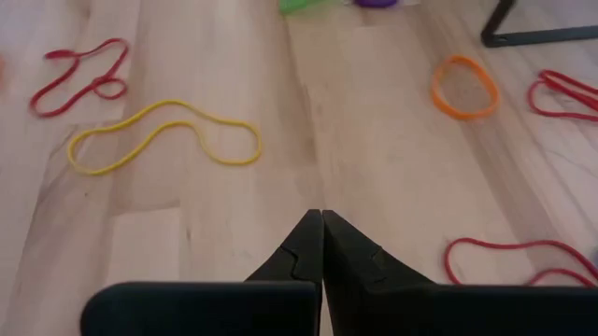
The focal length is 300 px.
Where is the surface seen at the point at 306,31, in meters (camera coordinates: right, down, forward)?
(0.010, -0.127, 0.276)

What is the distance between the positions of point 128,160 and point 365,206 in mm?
164

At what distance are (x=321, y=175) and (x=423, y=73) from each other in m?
0.132

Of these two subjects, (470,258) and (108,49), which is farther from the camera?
(108,49)

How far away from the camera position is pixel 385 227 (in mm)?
186

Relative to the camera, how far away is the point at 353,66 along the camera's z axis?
0.835 feet

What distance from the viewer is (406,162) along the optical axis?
209mm

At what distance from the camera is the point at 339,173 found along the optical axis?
0.671 ft

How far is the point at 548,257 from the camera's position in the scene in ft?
0.583

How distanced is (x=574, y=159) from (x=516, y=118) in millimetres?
46

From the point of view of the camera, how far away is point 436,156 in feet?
0.694

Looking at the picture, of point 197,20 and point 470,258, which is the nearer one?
point 470,258

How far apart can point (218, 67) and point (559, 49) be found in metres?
0.302

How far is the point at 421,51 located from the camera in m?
0.264

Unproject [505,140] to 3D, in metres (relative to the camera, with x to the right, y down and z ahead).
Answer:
(0.152, -0.021, 0.219)

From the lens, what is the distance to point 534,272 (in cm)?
17.4

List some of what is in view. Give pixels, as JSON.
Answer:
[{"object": "red band", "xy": [80, 76]}, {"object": "yellow band", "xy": [171, 124]}]

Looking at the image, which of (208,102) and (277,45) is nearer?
(208,102)
